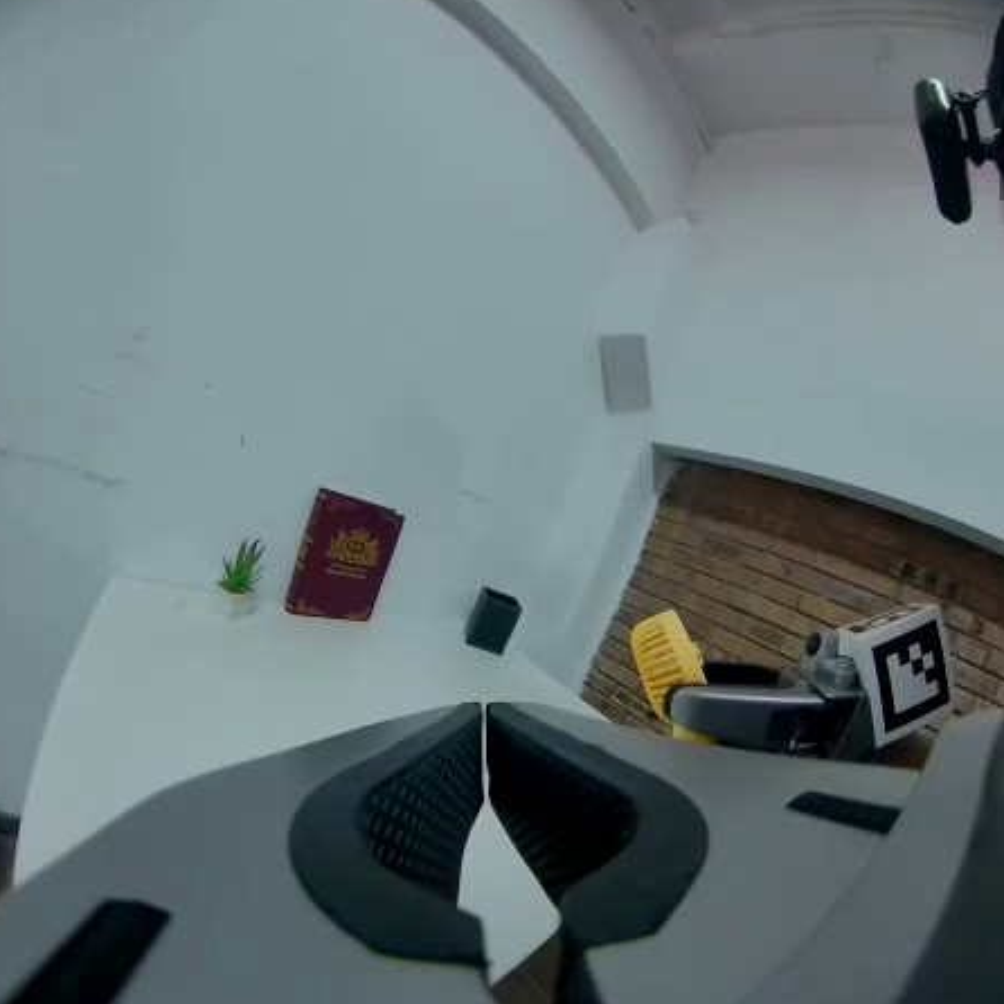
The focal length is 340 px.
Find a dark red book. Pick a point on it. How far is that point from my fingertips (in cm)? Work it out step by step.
Where the fingertips would meet: at (500, 696), depth: about 11.0 cm
Dark red book: at (352, 536), depth: about 56.3 cm
Forward = object depth - fingertip depth = 56.3 - 11.0 = 45.3 cm
Right of the fingertips: about -22.3 cm
Down from the fingertips: about -5.9 cm
Distance = sqrt(forward^2 + right^2 + down^2) = sqrt(45.3^2 + (-22.3)^2 + (-5.9)^2) = 50.8 cm
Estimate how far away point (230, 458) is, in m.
0.438
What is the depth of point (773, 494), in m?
0.750
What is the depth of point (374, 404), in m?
0.551
